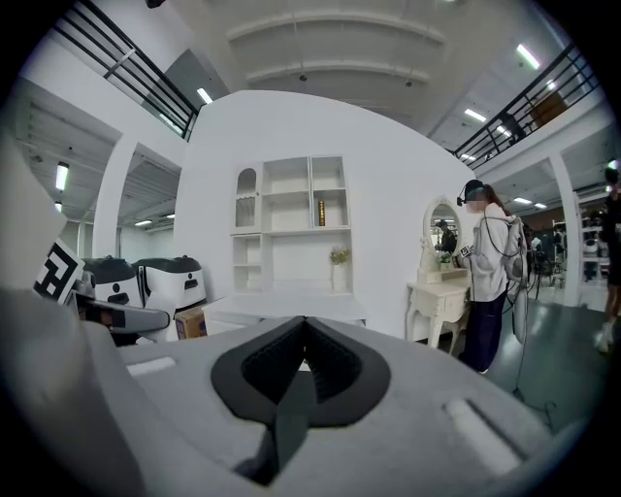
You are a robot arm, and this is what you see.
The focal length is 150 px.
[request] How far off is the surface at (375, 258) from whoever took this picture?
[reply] About 1.29m
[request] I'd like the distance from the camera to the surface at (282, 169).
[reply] About 1.28m
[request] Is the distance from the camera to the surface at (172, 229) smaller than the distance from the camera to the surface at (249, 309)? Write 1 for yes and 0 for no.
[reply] 0
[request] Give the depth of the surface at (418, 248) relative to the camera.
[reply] About 1.26m
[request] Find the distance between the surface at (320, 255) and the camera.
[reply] About 1.32m
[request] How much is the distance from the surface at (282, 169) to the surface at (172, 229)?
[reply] About 1.62m
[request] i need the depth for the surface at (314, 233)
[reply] About 1.29m
